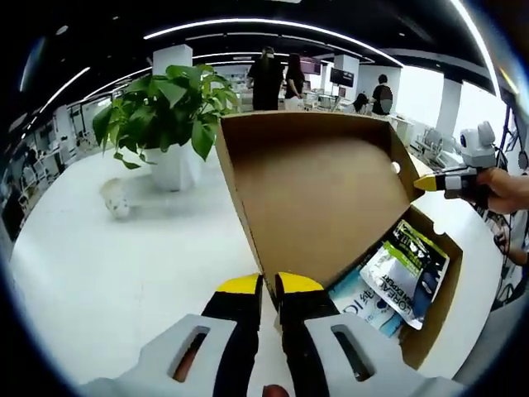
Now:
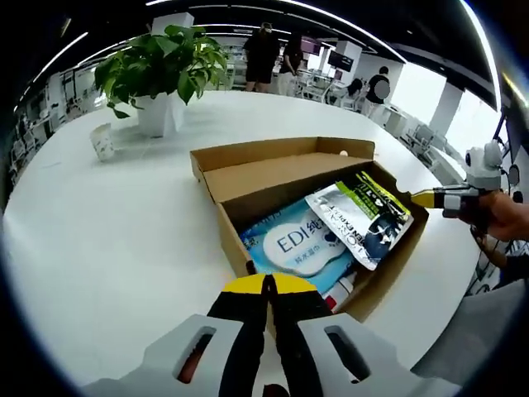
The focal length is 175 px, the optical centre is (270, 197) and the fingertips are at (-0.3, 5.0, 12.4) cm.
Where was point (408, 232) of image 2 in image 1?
[446, 277]
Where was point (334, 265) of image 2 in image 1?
[384, 328]
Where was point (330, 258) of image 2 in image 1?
[381, 324]
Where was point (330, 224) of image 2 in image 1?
[380, 291]
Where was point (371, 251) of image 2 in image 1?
[418, 310]
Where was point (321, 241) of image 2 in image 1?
[374, 310]
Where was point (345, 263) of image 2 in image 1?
[394, 325]
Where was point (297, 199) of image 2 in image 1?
[349, 271]
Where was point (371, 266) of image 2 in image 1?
[418, 326]
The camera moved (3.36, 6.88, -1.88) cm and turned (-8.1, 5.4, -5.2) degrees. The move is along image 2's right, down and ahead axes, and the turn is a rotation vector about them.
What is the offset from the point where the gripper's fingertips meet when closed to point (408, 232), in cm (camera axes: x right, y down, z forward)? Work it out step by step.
Match in image 1: (446, 277)
Lens distortion: too large to triangulate
Estimated depth: about 22.2 cm
Right of the camera: about 23.1 cm
Down from the camera: about 5.9 cm
Offset = (right, down, depth) - fingertips = (23.1, 5.9, 22.2) - (-0.3, 5.0, 12.4) = (23.4, 0.9, 9.8) cm
Between the fingers? no
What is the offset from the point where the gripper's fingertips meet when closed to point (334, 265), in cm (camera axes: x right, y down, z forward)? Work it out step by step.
Match in image 1: (384, 328)
Lens distortion: too large to triangulate
Estimated depth: about 17.6 cm
Right of the camera: about 7.1 cm
Down from the camera: about 7.5 cm
Offset = (right, down, depth) - fingertips = (7.1, 7.5, 17.6) - (-0.3, 5.0, 12.4) = (7.4, 2.5, 5.2) cm
Between the fingers? no
